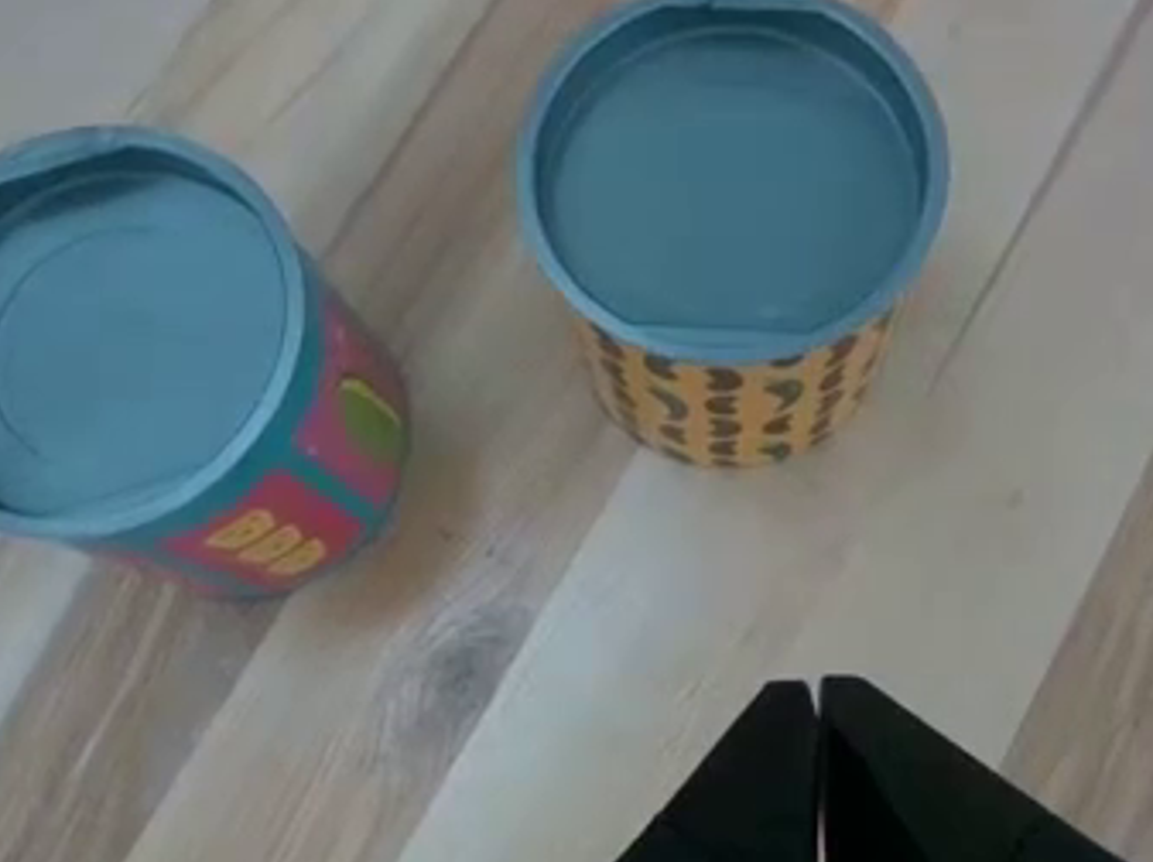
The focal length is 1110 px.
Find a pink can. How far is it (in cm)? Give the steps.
Pixel: (138, 371)
Edges: (95, 549), (198, 148)
Size in pixels = √((198 − 95)² + (549 − 148)²) = 414 px
True size ≈ 6.2 cm
Distance from the camera = focal length × true size ÷ size in pixels = 1110 × 6.2 ÷ 414 = 16.6 cm
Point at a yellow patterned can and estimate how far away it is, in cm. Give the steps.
Pixel: (737, 234)
Edges: (565, 298), (939, 122)
Size in pixels = √((939 − 565)² + (298 − 122)²) = 413 px
True size ≈ 6.2 cm
Distance from the camera = focal length × true size ÷ size in pixels = 1110 × 6.2 ÷ 413 = 16.7 cm
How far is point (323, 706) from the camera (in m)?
0.204
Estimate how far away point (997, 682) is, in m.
0.204
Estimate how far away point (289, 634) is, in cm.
20.7
